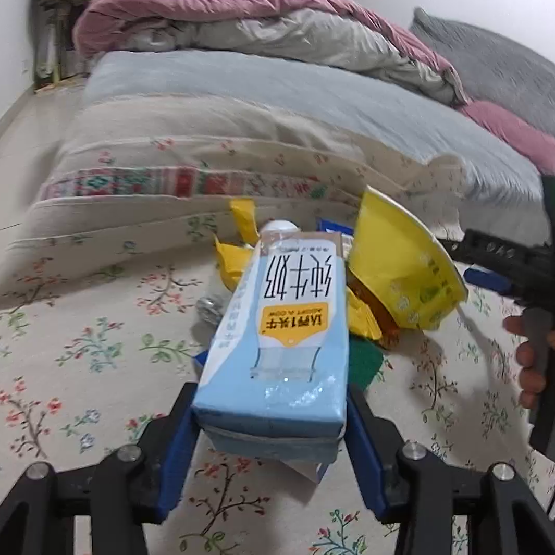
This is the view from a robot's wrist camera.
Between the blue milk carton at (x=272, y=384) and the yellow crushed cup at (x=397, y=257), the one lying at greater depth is the yellow crushed cup.
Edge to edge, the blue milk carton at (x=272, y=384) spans 4.8 centimeters.
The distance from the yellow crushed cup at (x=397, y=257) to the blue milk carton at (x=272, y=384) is 17.5 centimeters.
